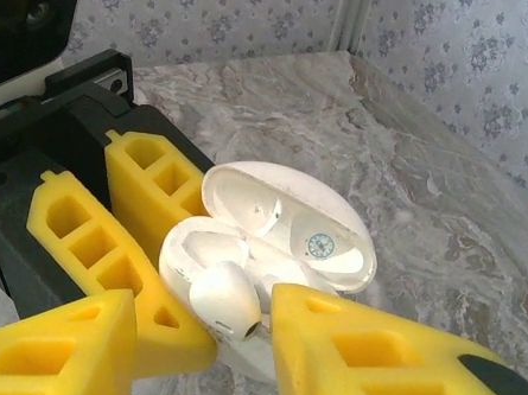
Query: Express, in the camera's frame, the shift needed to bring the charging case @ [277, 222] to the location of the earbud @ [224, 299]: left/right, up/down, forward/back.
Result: 0.6 inches left, then 0.5 inches down, then 0.7 inches back
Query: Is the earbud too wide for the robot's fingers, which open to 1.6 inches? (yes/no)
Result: no
